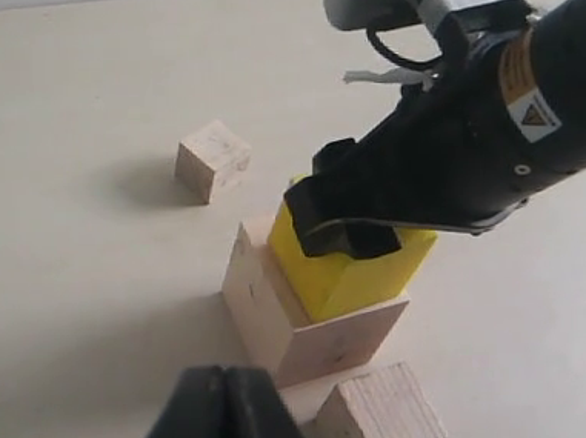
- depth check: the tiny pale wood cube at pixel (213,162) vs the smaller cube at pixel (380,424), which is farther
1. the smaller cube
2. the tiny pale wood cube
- 2.
